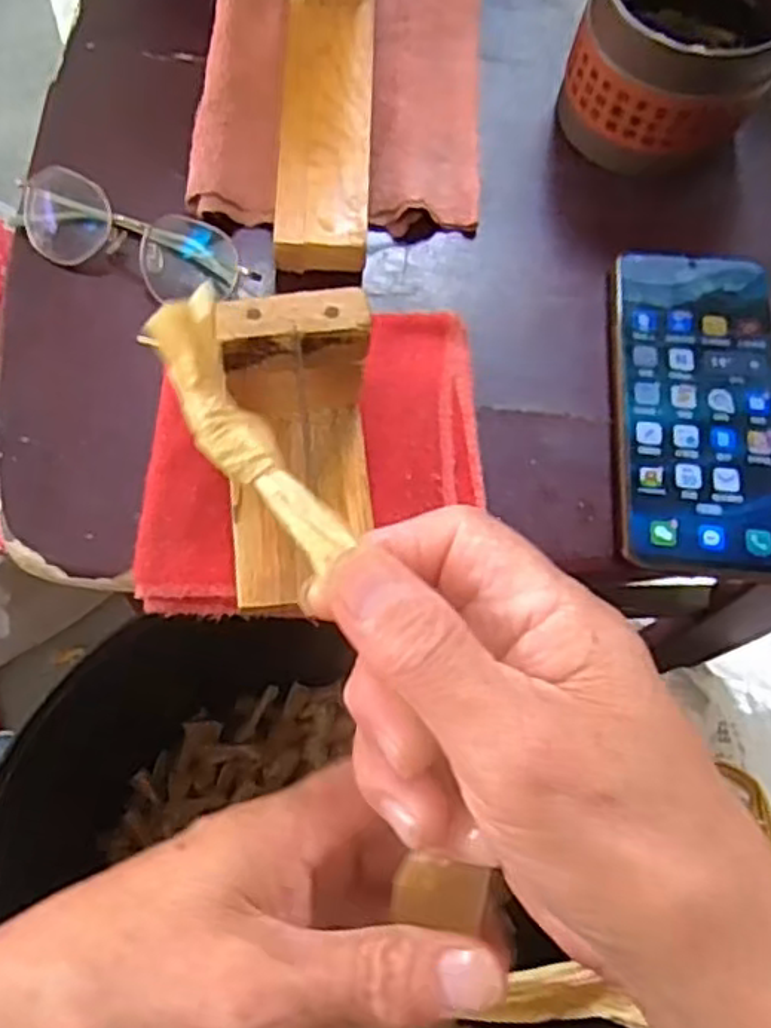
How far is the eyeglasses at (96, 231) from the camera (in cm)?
43.0
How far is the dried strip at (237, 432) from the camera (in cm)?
23.3
